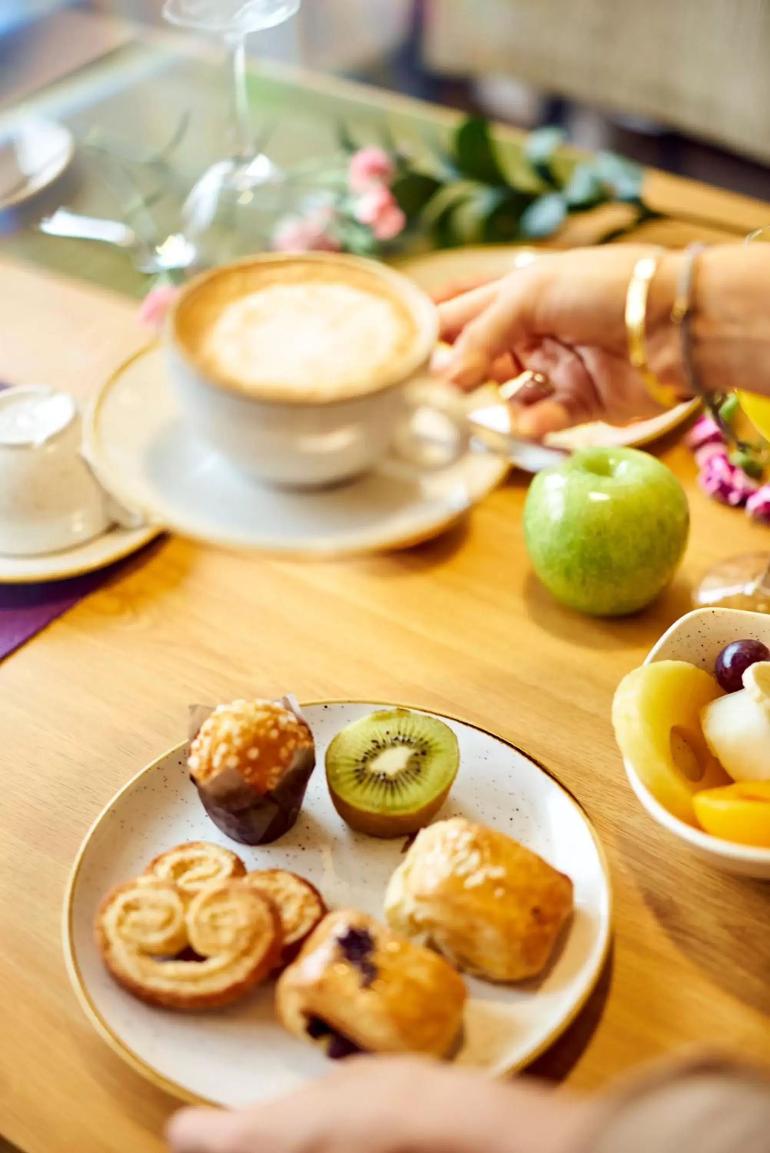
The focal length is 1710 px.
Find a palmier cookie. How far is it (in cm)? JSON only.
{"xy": [180, 927], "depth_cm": 68.2}
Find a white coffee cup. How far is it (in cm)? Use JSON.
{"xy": [314, 398], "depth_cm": 58.3}
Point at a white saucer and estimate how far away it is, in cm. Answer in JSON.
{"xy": [340, 876], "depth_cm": 72.7}
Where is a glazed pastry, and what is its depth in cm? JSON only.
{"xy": [370, 992], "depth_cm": 64.1}
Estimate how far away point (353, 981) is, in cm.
64.5
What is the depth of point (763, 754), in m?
0.710
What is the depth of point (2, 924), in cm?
71.8
